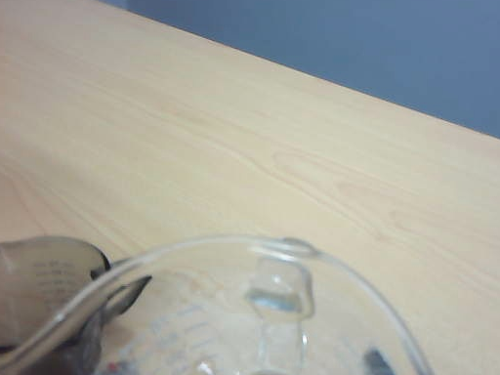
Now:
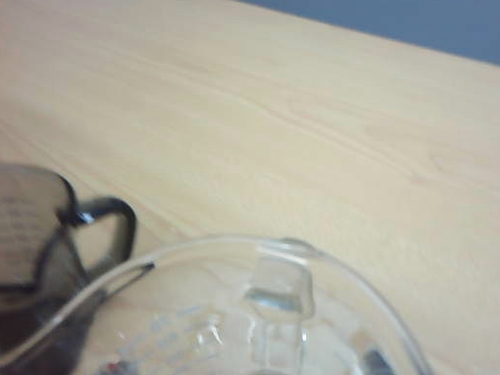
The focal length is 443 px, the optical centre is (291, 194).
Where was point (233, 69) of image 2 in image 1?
[227, 121]
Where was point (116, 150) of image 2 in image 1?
[124, 200]
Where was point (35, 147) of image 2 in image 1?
[54, 195]
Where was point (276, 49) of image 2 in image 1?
[266, 101]
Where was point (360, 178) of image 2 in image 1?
[332, 233]
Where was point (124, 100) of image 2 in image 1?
[130, 149]
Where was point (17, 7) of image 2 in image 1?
[27, 45]
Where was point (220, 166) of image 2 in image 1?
[213, 218]
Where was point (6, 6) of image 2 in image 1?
[16, 43]
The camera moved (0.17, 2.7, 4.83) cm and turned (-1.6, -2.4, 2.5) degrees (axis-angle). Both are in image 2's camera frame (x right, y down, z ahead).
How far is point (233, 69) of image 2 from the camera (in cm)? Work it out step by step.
In image 1: (227, 121)
Lens distortion: small
With the camera's turn undone = (227, 121) rotated by (1.6, 2.4, -2.5) degrees = (242, 111)
Parallax in y = 111 − 69 = 42 px
Pixels from centre = 111 − 194 = -83 px
Depth = (focal length × move down − pixels from centre × move ahead) ÷ parallax = (443 × 2.7 − (-83) × 4.83) ÷ 42 = (1196.1 − (-400.89)) ÷ 42 = 1596.99 ÷ 42 = 38.0 cm
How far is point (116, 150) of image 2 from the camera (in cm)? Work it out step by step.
In image 1: (124, 200)
Lens distortion: small
With the camera's turn undone = (124, 200) rotated by (1.6, 2.4, -2.5) degrees = (145, 194)
Parallax in y = 194 − 150 = 44 px
Pixels from centre = 194 − 194 = 0 px
Depth = (focal length × move down − pixels from centre × move ahead) ÷ parallax = (443 × 2.7 − 0 × 4.83) ÷ 44 = (1196.1 − 0) ÷ 44 = 1196.1 ÷ 44 = 27.2 cm
